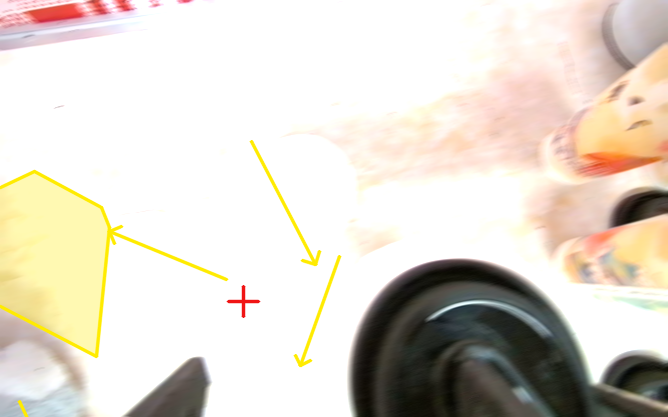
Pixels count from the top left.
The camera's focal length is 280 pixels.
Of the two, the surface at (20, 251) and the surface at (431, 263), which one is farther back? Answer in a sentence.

When the surface at (20, 251) and the surface at (431, 263) are compared by camera distance, the farther is the surface at (20, 251).

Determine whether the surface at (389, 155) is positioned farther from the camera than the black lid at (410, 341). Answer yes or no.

yes

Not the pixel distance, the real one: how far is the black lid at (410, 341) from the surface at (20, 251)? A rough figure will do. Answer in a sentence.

Going straight from the black lid at (410, 341) to the surface at (20, 251) covers 0.40 meters.

